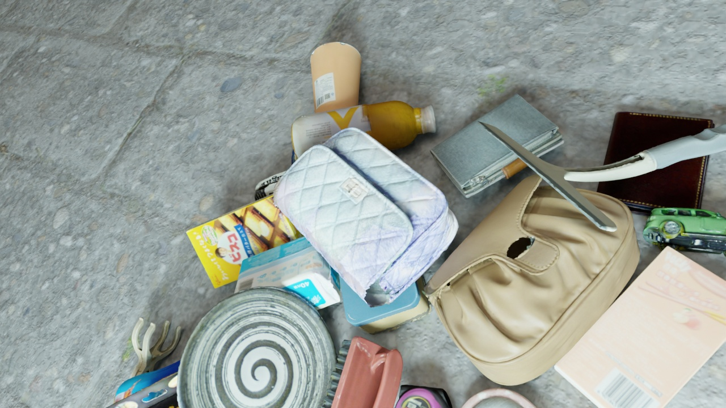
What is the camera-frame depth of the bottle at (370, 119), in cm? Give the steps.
Edge pixels: (291, 135), (435, 121)
True span across the view ~ 19.3 cm
Span in the image = sqrt((435 - 291)**2 + (135 - 121)**2) = 145 px
Focal length ~ 520 px
Distance from the camera = focal length * true span / span in the image = 520 * 19.3 / 145 = 69.2 cm
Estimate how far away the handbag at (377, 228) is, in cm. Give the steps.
Edge pixels: (307, 150), (427, 270)
True span across the view ~ 18.5 cm
Span in the image = sqrt((427 - 307)**2 + (270 - 150)**2) = 170 px
Distance from the camera = focal length * true span / span in the image = 520 * 18.5 / 170 = 56.6 cm
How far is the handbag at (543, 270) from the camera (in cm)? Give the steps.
Edge pixels: (614, 197), (462, 351)
True span across the view ~ 20.9 cm
Span in the image = sqrt((614 - 462)**2 + (351 - 197)**2) = 216 px
Distance from the camera = focal length * true span / span in the image = 520 * 20.9 / 216 = 50.3 cm
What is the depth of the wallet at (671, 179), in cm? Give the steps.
Edge pixels: (604, 162), (708, 162)
True span across the view ~ 11.0 cm
Span in the image = 708 - 604 = 104 px
Distance from the camera = focal length * true span / span in the image = 520 * 11.0 / 104 = 55.0 cm
